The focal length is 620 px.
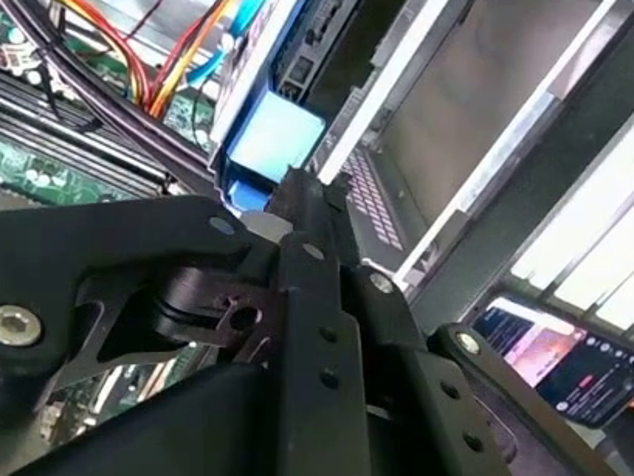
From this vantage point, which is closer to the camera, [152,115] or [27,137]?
[152,115]

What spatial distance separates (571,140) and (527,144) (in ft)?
0.040

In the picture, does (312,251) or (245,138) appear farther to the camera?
(245,138)

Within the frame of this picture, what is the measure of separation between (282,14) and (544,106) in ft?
0.277

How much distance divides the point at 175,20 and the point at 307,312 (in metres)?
0.275

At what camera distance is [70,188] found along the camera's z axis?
0.349 meters

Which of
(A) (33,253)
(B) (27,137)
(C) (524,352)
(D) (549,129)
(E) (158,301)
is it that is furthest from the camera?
(C) (524,352)

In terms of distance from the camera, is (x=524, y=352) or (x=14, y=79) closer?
(x=14, y=79)

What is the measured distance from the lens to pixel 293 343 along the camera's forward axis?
0.283 ft

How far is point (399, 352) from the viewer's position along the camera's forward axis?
0.103 m

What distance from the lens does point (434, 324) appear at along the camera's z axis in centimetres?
22.2

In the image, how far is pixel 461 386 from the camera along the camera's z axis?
99 mm

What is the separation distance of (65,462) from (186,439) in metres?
0.015

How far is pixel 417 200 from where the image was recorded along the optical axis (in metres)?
0.283

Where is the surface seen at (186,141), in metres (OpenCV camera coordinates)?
(-0.058, -0.043, 0.270)

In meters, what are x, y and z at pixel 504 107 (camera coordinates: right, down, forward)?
(0.073, -0.051, 0.249)

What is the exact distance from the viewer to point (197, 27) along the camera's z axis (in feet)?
0.860

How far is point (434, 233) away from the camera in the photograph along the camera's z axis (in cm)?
21.1

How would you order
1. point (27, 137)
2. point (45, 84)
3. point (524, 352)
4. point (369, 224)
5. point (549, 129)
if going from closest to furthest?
point (549, 129) < point (369, 224) < point (45, 84) < point (27, 137) < point (524, 352)

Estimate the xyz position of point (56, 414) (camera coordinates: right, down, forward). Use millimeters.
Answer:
(-178, 121, 402)

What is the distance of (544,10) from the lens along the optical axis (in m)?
0.244

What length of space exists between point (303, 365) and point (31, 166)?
30.8 cm
